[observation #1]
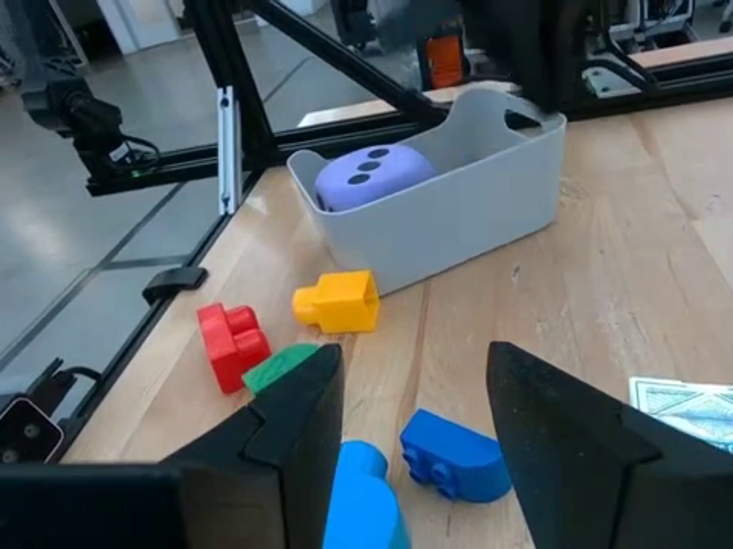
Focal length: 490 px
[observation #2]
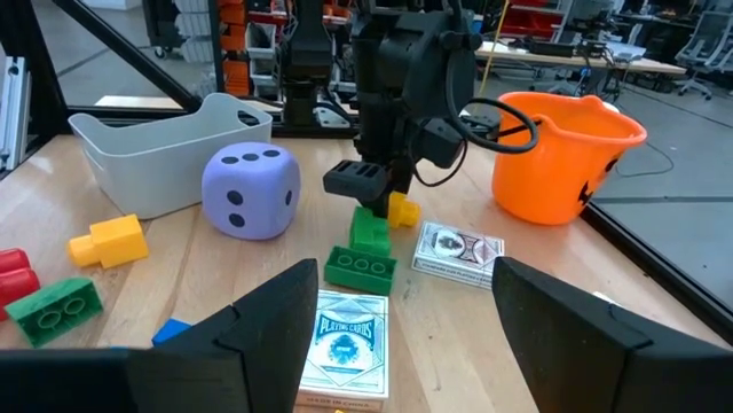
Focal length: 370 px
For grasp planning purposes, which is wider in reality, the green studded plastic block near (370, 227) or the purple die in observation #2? purple die
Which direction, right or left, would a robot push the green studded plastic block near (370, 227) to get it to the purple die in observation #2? left
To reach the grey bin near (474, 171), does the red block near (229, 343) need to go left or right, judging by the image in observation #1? right
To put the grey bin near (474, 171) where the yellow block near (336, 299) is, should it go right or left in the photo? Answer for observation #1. left
